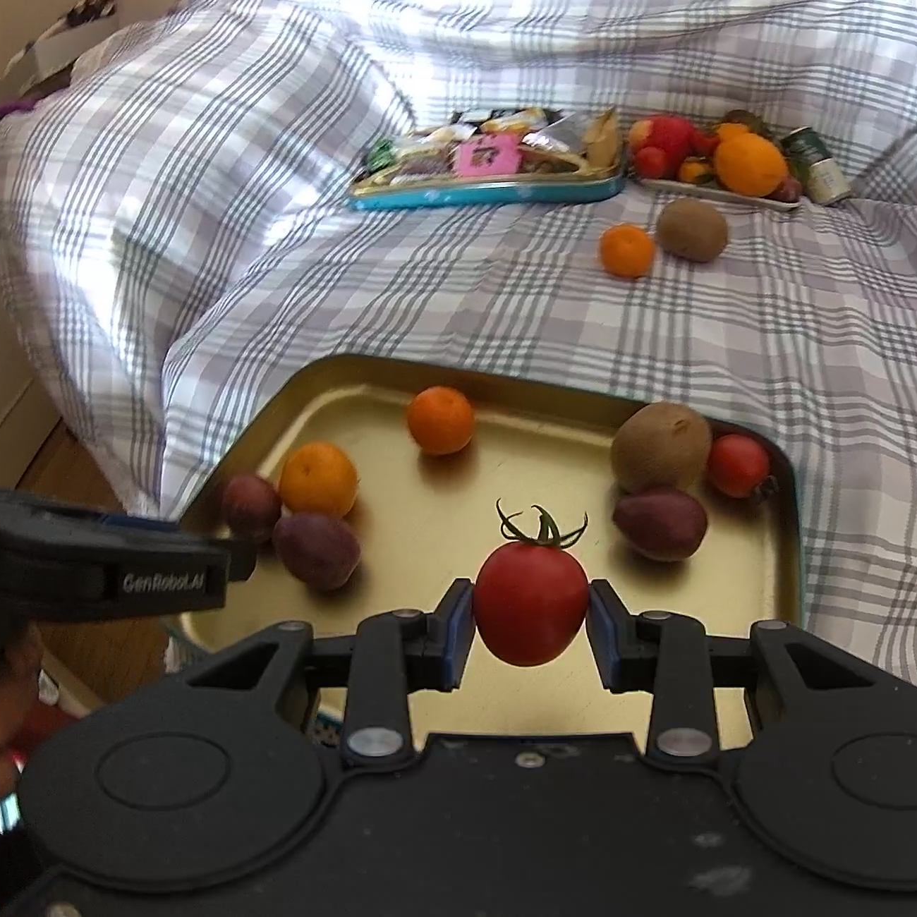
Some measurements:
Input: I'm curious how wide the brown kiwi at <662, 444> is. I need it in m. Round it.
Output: It's about 0.05 metres across.
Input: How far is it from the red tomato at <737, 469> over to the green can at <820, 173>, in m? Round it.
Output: That's roughly 0.45 metres.
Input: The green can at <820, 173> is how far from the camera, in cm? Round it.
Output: Somewhere near 47 centimetres.
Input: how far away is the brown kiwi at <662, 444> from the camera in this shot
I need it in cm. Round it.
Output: Maybe 25 centimetres.
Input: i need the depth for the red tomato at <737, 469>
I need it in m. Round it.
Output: About 0.27 metres.
